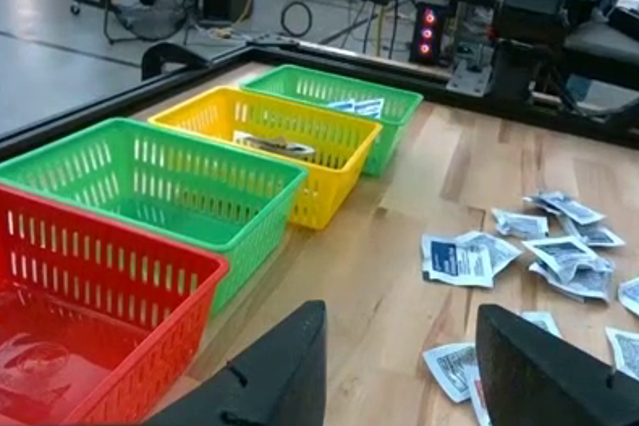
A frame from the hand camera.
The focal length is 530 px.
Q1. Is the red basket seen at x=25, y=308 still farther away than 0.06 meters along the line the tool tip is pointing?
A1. yes

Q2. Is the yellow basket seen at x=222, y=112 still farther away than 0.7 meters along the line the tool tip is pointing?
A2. no

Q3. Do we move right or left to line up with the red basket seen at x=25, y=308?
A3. The red basket seen at x=25, y=308? left.

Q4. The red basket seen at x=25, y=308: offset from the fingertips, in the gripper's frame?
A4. Move 192 millimeters left, 80 millimeters down and 154 millimeters forward.

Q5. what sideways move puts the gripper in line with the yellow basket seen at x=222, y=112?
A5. It comes to 136 millimeters left.

